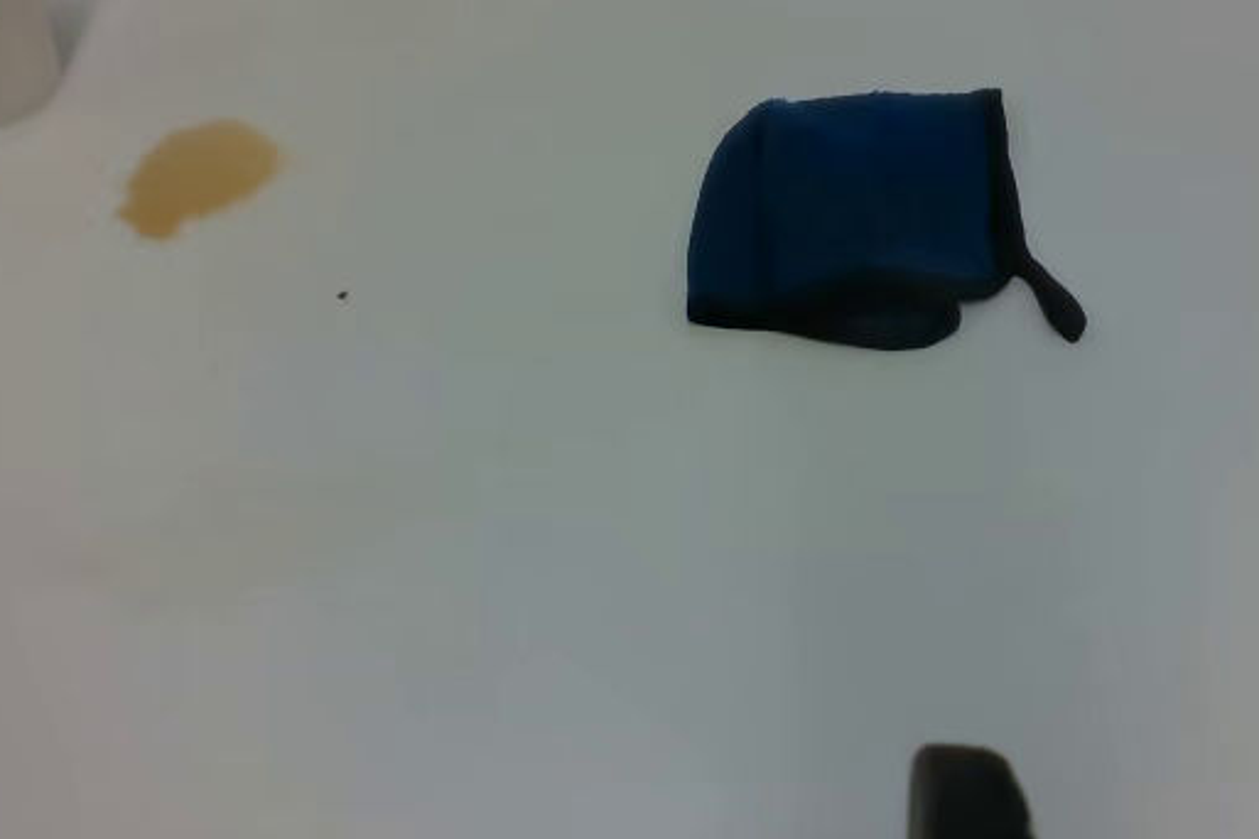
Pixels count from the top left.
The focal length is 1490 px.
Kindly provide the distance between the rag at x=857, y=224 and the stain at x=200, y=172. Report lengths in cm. Straight line: 27.8 centimetres.
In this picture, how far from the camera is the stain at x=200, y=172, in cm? Somewhere near 63.6 centimetres.
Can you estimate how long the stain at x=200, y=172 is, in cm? That's around 6.8 centimetres.
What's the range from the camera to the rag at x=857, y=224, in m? I'd say 0.604 metres.
